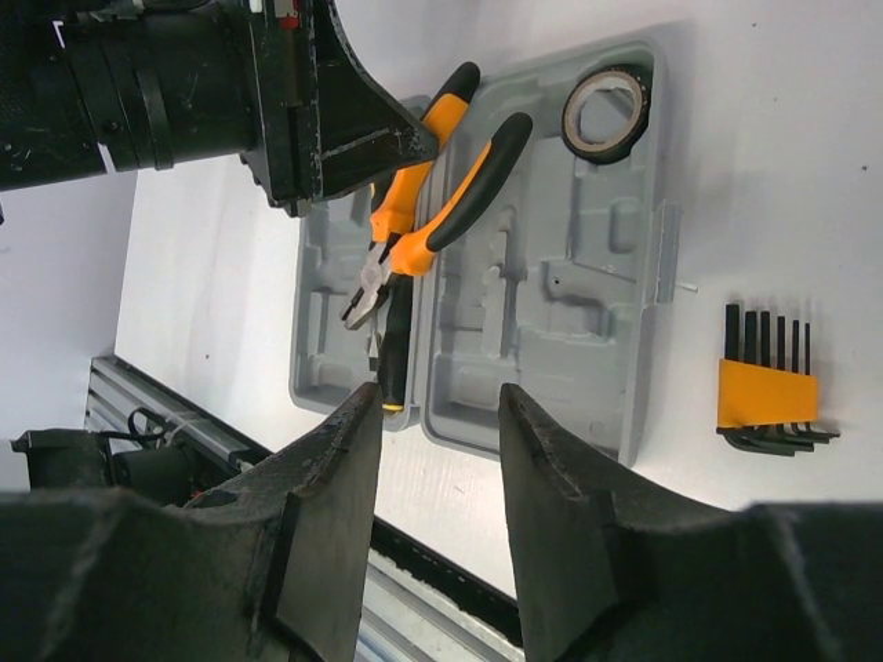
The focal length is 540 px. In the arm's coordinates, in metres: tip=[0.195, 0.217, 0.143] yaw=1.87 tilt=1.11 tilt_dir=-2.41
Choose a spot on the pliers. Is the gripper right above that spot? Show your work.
Pliers: at (403, 251)
Going straight down, the gripper lands at: (622, 379)
Offset right in the picture ~ -0.107 m
Offset up in the picture ~ 0.067 m
Picture right, in the arm's axes = (cos(yaw), sin(yaw)) = (cos(1.87), sin(1.87)) = (-0.295, 0.956)
Picture up, in the arm's axes = (-sin(yaw), cos(yaw)) = (-0.956, -0.295)
Move = offset right * picture right + offset up * picture up = -0.107 * (-0.295, 0.956) + 0.067 * (-0.956, -0.295) = (-0.032, -0.122) m
Goal = tip + move = (0.195, 0.217) + (-0.032, -0.122) = (0.163, 0.095) m
Length of the move = sqrt((-0.032)**2 + (-0.122)**2) = 0.126 m
Lined up (within 0.02 m)? 0.126 >= 0.02, so no
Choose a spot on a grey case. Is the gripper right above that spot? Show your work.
Grey case: at (541, 302)
Going straight down, the gripper lands at: (622, 379)
Offset right in the picture ~ -0.037 m
Offset up in the picture ~ 0.037 m
Picture right, in the arm's axes = (cos(yaw), sin(yaw)) = (cos(1.87), sin(1.87)) = (-0.295, 0.956)
Picture up, in the arm's axes = (-sin(yaw), cos(yaw)) = (-0.956, -0.295)
Move = offset right * picture right + offset up * picture up = -0.037 * (-0.295, 0.956) + 0.037 * (-0.956, -0.295) = (-0.024, -0.046) m
Goal = tip + move = (0.195, 0.217) + (-0.024, -0.046) = (0.171, 0.171) m
Length of the move = sqrt((-0.024)**2 + (-0.046)**2) = 0.052 m
Lined up (within 0.02 m)? 0.052 >= 0.02, so no
